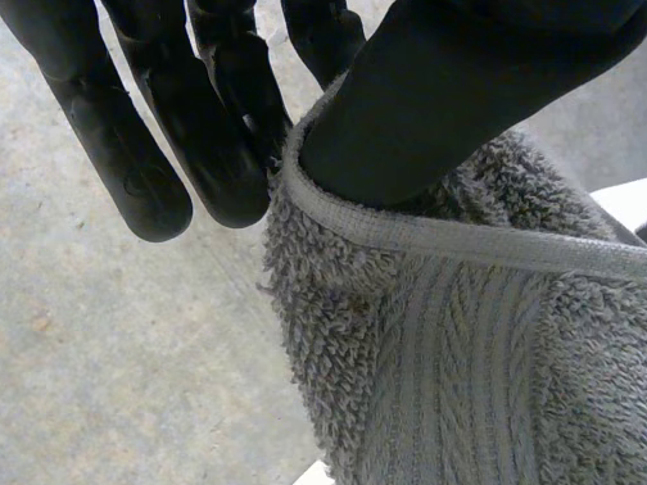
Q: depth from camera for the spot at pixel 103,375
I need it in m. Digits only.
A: 0.672
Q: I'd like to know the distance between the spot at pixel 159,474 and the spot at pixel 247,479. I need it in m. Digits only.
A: 0.125
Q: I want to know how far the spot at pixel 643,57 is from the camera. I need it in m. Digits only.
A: 1.163
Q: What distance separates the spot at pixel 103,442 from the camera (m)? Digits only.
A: 0.662
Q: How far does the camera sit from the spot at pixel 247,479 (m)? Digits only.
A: 0.727
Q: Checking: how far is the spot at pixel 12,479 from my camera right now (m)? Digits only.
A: 0.617
